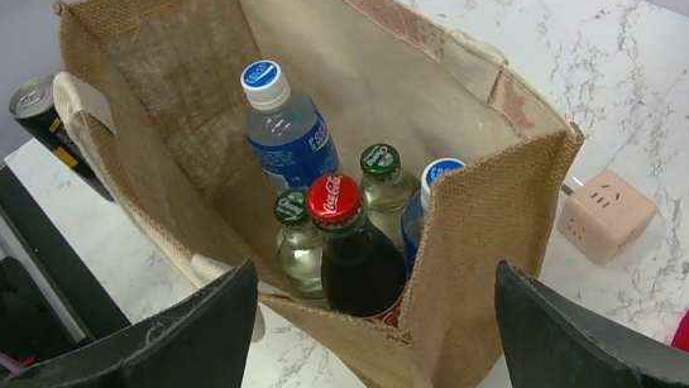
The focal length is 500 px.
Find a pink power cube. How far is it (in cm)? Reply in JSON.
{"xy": [598, 215], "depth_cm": 42.0}
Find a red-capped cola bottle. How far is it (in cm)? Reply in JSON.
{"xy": [335, 205], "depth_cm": 23.4}
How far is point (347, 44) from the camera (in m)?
0.382
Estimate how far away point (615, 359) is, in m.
0.077
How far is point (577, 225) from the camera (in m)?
0.442
